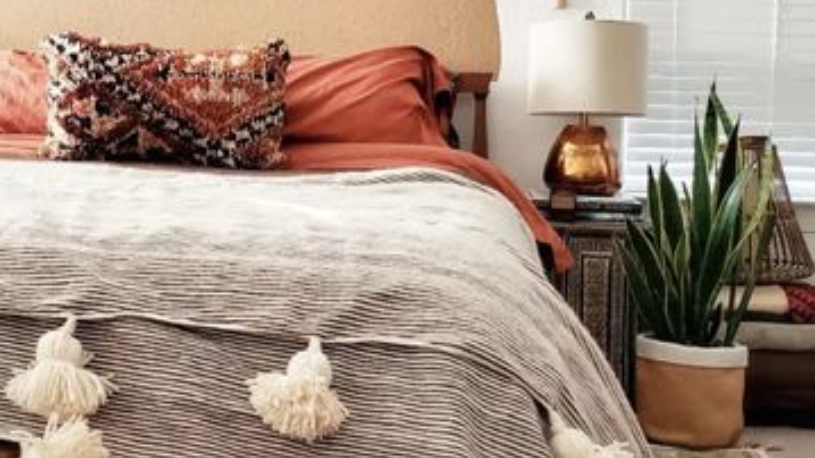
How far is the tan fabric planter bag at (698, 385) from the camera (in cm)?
276.0
